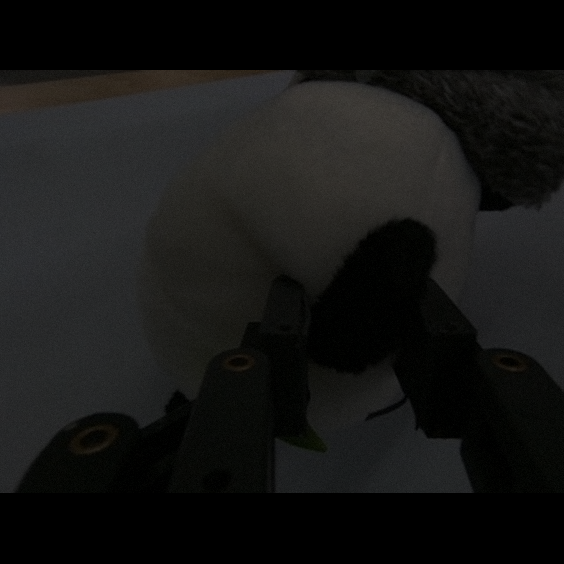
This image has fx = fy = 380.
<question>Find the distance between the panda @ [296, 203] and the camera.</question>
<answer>9.9 centimetres.</answer>
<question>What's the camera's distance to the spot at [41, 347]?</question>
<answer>18.7 centimetres.</answer>
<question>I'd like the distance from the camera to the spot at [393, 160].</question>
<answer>10.8 centimetres.</answer>
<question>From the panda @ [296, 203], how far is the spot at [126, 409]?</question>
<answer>13.3 centimetres.</answer>
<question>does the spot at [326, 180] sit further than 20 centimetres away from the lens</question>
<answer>No.</answer>
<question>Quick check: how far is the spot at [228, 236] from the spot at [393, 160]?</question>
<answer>5.2 centimetres.</answer>
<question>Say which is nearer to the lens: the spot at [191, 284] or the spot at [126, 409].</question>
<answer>The spot at [191, 284].</answer>
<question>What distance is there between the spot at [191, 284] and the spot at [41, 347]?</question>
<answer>11.8 centimetres.</answer>
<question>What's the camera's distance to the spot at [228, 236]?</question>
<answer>10.1 centimetres.</answer>
